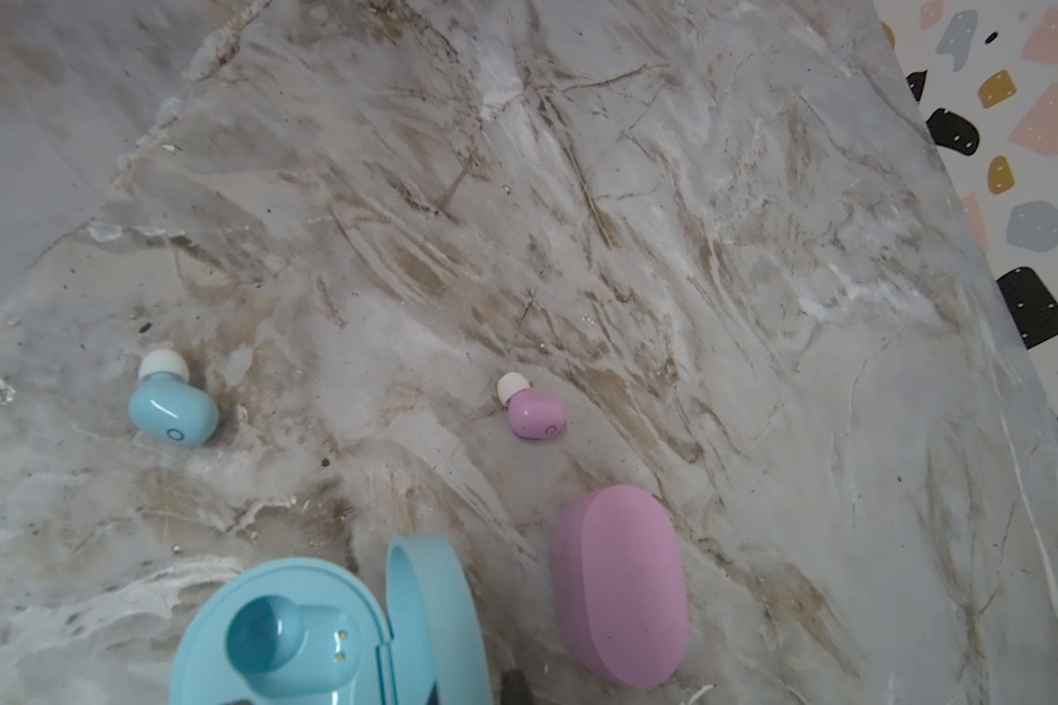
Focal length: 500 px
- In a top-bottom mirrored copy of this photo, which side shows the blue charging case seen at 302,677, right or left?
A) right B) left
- B
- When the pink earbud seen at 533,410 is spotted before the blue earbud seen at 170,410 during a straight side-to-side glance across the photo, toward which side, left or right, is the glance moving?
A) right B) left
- B
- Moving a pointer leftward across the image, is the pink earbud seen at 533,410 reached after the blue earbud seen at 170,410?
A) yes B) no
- B
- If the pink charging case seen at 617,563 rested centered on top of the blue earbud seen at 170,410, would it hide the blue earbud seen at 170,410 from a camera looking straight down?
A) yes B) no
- A
